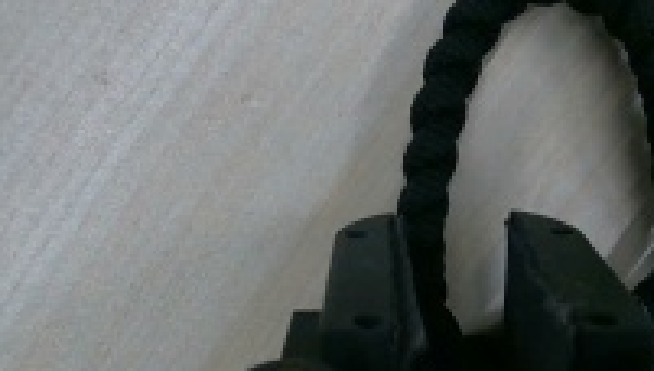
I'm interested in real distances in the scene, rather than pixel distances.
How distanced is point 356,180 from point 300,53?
0.023 metres

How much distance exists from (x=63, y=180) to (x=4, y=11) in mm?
28

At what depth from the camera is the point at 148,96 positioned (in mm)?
118

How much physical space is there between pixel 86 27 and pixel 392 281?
0.225ft

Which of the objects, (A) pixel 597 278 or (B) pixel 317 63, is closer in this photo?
(A) pixel 597 278

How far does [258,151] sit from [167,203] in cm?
1.7

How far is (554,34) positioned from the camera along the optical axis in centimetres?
11.7

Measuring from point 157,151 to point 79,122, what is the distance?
13 mm

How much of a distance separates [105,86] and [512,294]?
0.072 m

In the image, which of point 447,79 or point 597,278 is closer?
point 597,278

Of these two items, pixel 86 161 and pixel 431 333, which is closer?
pixel 431 333

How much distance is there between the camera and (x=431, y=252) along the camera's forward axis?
10.0cm

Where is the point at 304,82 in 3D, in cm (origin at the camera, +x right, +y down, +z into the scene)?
(-0.3, -1.7, 11.8)

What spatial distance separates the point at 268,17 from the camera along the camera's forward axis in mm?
117

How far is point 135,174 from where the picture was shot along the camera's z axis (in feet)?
0.390

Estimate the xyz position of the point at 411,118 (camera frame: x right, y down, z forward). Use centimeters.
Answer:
(1.4, -1.1, 11.5)

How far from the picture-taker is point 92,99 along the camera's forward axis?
0.118 metres

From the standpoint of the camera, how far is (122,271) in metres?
0.120

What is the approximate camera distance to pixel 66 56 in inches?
4.64

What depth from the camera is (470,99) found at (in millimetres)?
117

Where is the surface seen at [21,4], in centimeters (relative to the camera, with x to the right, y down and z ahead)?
(-4.8, -2.8, 11.8)
